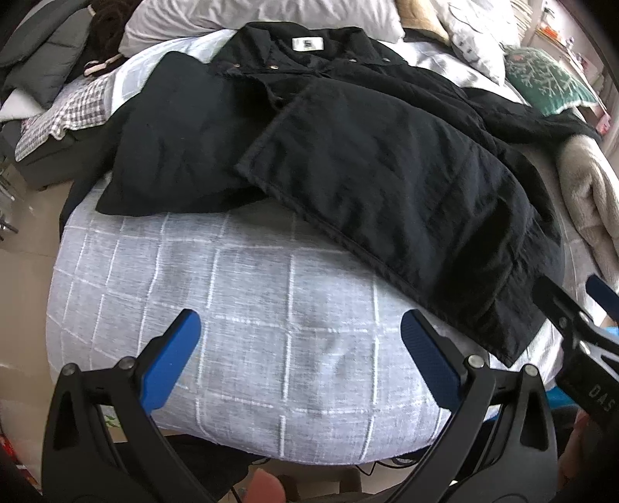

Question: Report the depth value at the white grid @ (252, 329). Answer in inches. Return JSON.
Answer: {"estimate_in": 7.6}

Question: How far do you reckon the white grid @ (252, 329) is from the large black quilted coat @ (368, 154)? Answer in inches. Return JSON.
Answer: {"estimate_in": 7.0}

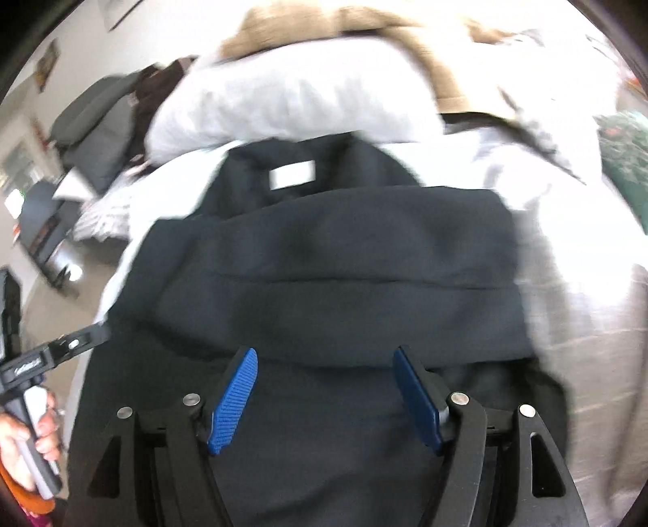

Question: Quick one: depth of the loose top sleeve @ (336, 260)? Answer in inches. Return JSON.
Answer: {"estimate_in": 8.1}

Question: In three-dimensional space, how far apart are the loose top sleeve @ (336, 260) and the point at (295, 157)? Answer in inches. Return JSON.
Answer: {"estimate_in": 9.2}

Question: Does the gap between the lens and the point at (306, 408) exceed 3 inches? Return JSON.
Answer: {"estimate": true}

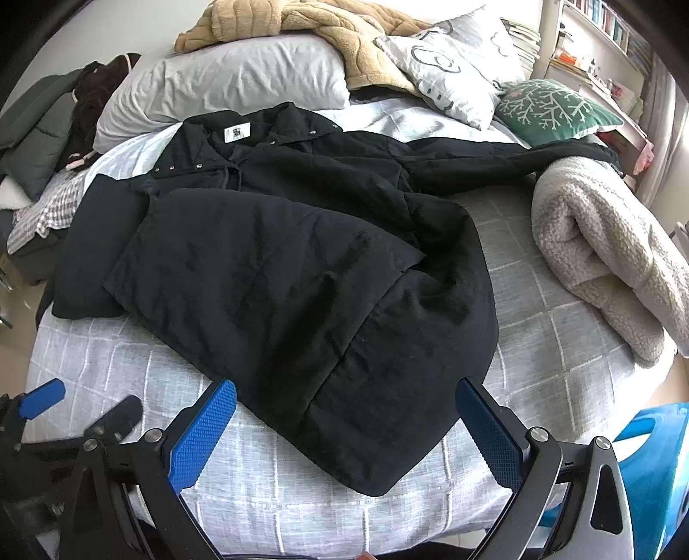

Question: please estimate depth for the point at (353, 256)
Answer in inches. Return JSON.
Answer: {"estimate_in": 8.3}

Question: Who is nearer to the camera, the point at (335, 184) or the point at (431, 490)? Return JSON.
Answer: {"estimate": "point at (431, 490)"}

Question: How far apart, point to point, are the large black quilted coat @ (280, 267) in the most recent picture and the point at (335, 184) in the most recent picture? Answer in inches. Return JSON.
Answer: {"estimate_in": 6.7}

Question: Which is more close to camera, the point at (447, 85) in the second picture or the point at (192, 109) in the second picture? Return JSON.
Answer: {"estimate": "point at (447, 85) in the second picture"}

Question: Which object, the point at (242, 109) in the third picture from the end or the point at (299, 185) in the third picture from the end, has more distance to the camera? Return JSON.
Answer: {"estimate": "point at (242, 109) in the third picture from the end"}

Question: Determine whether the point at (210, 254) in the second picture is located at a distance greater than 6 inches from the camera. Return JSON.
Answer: {"estimate": true}

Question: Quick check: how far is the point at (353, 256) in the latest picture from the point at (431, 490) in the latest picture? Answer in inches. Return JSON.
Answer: {"estimate_in": 8.3}

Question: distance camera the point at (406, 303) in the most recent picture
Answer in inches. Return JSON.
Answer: {"estimate_in": 7.5}

